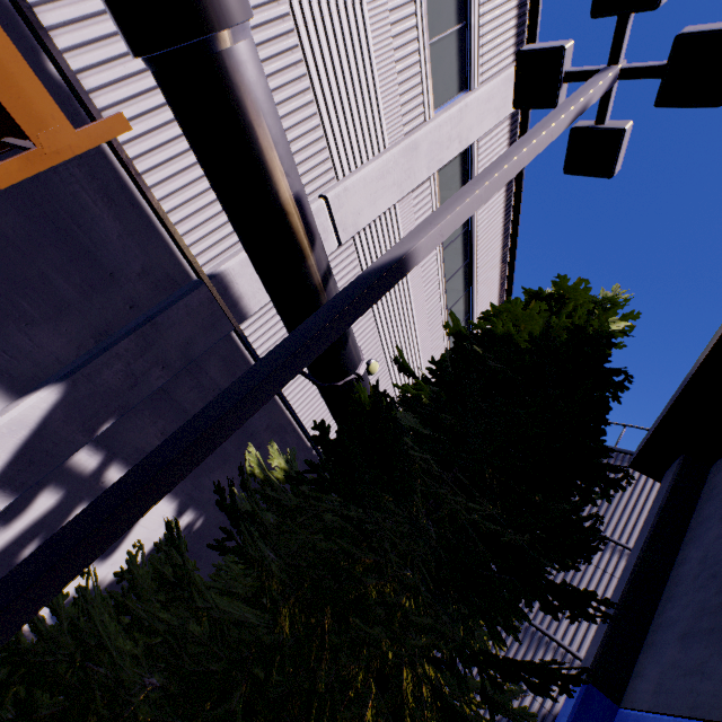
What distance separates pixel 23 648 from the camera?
9.11 ft

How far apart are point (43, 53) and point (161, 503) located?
6.34 m

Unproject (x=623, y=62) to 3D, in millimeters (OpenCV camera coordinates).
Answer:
(3210, -3652, 4418)

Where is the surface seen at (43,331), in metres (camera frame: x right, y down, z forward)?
(-3.78, -0.36, 4.30)

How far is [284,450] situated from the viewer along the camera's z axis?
27.7 feet

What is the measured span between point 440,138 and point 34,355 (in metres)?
8.11

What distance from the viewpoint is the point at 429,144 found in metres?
7.58

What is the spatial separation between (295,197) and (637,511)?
12.4 meters

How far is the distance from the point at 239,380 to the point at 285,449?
658cm

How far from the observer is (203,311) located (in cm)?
543

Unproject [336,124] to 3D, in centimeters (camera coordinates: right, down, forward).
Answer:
(-41, -396, 605)

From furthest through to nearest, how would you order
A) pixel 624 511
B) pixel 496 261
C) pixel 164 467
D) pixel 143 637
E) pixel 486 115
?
1. pixel 496 261
2. pixel 624 511
3. pixel 486 115
4. pixel 143 637
5. pixel 164 467

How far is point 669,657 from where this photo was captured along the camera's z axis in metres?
4.96

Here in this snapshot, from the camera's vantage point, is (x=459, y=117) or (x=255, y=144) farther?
(x=459, y=117)

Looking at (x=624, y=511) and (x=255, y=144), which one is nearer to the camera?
(x=255, y=144)

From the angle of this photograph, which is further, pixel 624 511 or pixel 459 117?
pixel 624 511

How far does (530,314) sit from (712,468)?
6.68m

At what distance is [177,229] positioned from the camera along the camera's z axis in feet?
16.1

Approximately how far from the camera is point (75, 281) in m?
4.33

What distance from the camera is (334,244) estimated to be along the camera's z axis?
267 inches

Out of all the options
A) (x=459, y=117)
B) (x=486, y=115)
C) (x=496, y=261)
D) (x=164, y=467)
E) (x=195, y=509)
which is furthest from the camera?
(x=496, y=261)

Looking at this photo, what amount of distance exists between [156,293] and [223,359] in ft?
5.23

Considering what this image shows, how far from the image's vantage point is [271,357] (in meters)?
2.35
